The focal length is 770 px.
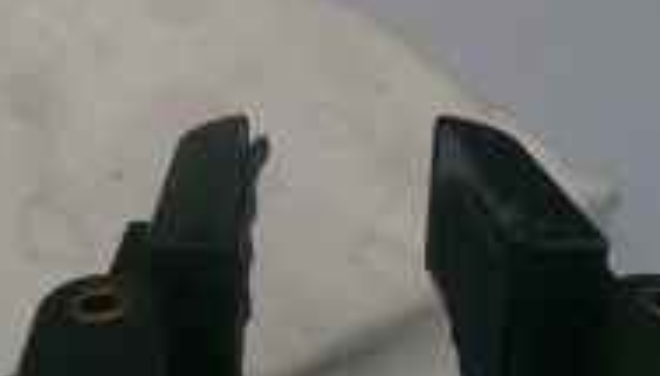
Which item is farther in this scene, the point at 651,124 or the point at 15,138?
the point at 651,124

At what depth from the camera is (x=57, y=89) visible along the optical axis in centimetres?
19.0

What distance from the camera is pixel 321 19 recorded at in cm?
21.9

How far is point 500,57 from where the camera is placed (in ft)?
0.810

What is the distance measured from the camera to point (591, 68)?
255 millimetres

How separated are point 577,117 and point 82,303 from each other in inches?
7.77

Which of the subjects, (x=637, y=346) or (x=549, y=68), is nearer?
(x=637, y=346)

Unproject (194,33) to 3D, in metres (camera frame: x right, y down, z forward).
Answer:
(-0.037, -0.042, 0.204)

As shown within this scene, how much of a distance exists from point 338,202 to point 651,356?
130mm

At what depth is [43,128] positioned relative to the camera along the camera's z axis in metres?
0.183

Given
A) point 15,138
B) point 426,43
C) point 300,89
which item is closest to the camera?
point 15,138

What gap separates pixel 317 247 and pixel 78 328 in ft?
0.389

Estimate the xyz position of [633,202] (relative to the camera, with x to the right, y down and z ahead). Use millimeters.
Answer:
(84, 4, 220)

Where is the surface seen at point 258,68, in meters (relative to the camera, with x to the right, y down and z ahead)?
(-0.020, -0.032, 0.203)

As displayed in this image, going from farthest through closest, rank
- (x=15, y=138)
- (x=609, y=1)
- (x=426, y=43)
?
(x=609, y=1) → (x=426, y=43) → (x=15, y=138)

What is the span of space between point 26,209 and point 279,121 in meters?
0.066

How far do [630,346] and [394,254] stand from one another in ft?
0.391

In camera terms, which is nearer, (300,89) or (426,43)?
(300,89)

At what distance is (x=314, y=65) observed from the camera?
210mm

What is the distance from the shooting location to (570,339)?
7.6 centimetres

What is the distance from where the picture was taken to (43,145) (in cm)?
18.1

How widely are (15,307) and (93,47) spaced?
0.073m

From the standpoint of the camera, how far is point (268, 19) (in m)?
0.213
